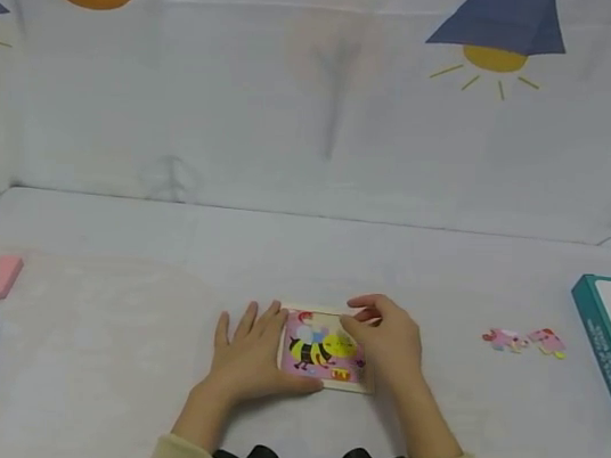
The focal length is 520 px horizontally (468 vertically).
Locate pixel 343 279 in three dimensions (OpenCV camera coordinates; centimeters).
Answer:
(4.6, 7.1, 66.3)

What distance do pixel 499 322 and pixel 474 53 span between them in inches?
13.26

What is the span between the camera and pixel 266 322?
0.579m

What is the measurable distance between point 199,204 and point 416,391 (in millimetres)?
426

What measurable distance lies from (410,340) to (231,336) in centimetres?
18.8

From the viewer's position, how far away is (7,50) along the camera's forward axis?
1.988 feet

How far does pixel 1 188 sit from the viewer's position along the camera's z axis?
2.346ft

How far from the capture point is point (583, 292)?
65.7 centimetres

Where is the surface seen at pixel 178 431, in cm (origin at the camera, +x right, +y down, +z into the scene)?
(-11.3, 19.9, 45.0)

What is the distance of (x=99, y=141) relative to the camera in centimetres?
65.9

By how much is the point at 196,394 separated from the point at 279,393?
0.285 ft

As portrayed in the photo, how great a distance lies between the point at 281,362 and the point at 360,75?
1.176 feet

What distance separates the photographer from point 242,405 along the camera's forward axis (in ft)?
1.708

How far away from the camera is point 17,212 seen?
27.39 inches

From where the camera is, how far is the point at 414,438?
458 mm

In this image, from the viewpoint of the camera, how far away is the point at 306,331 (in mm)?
594

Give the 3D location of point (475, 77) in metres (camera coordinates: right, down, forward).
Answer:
(0.181, -0.181, 0.583)
